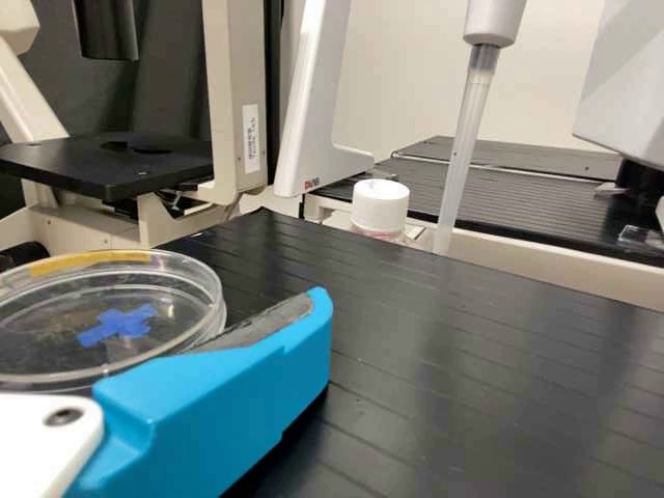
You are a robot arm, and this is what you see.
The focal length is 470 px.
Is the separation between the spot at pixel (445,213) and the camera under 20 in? Yes.
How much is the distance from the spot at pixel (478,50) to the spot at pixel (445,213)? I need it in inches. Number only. 4.0
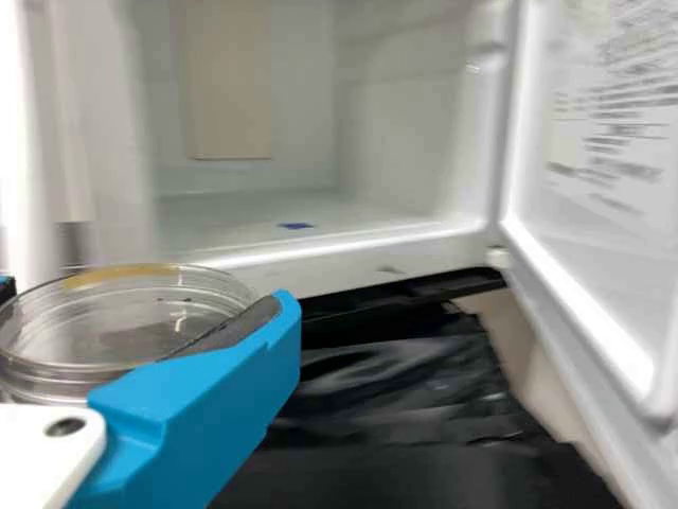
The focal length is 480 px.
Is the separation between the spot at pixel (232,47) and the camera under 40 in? Yes.
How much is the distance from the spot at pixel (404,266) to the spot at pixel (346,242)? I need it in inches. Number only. 2.0
